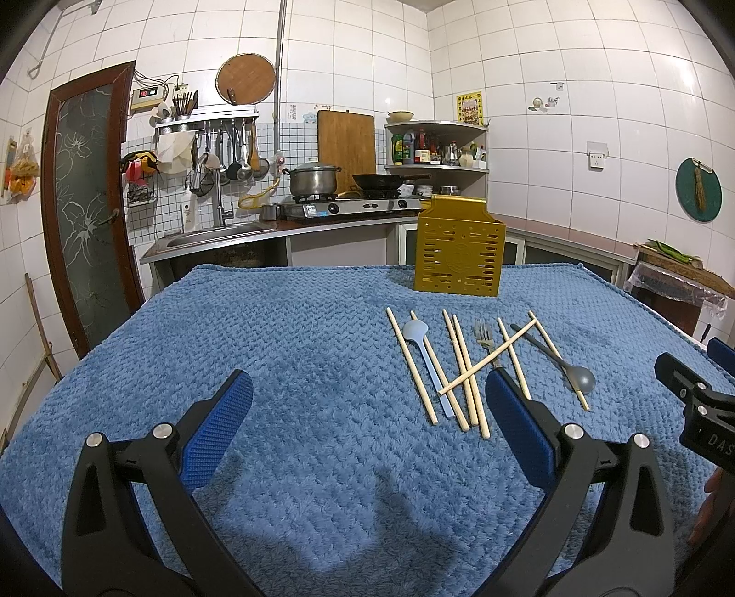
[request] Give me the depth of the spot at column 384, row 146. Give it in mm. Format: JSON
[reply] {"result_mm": 1901}
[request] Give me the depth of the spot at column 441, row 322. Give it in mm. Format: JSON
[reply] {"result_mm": 386}
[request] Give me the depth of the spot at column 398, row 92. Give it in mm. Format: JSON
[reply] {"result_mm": 1810}
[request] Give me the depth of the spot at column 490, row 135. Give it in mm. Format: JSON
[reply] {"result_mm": 1704}
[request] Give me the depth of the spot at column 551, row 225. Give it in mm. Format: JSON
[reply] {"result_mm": 1459}
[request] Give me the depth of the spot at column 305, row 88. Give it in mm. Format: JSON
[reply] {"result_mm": 1439}
